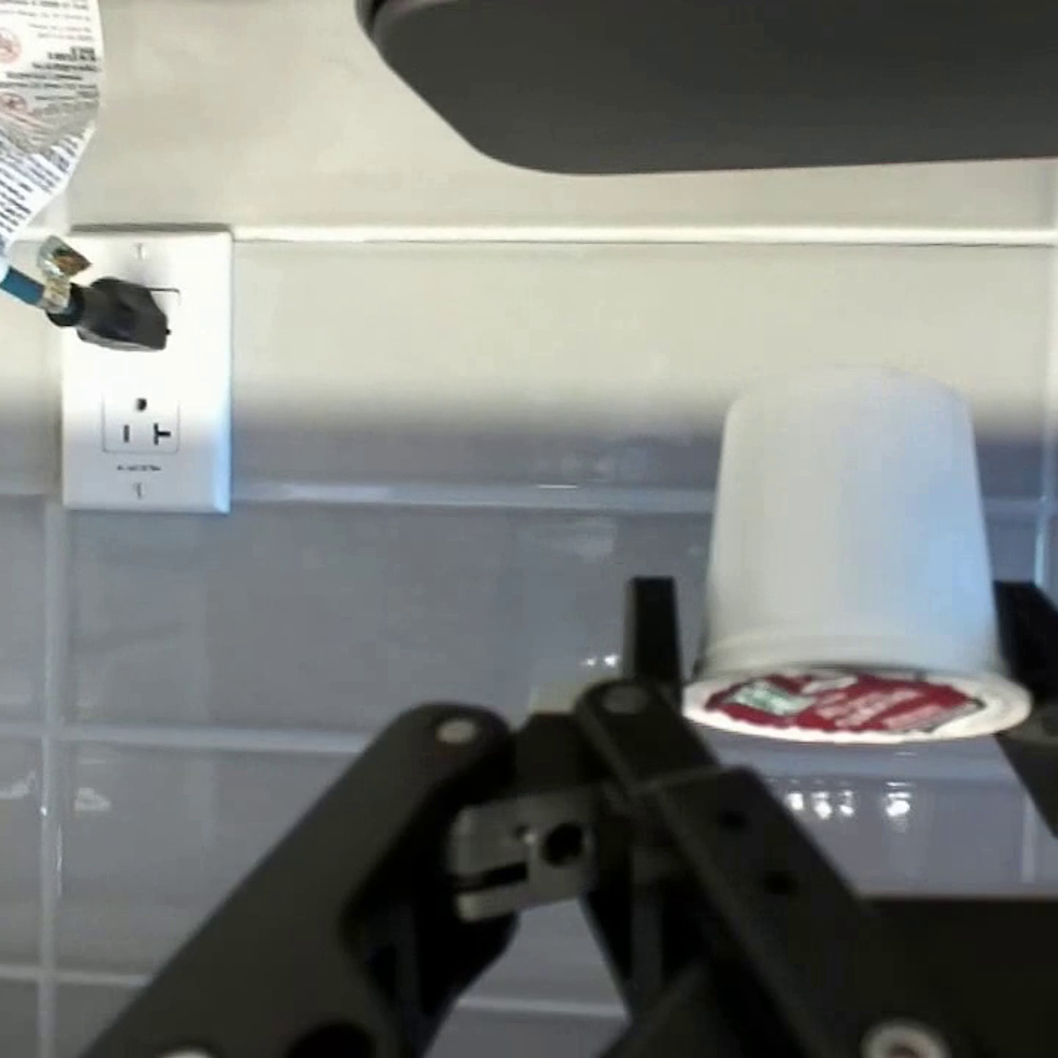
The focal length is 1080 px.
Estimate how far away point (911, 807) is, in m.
0.433
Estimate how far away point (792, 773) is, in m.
0.437
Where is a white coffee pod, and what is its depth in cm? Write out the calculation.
Pixel: (851, 513)
Edge pixels: (858, 373), (858, 742)
Size in the image = 742 - 373 = 369 px
Actual size: about 5.6 cm
Depth = focal length * actual size / size in the image = 1080 * 5.6 / 369 = 16.4 cm
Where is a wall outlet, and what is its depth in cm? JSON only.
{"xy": [147, 366], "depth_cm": 44.1}
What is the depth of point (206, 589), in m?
0.447
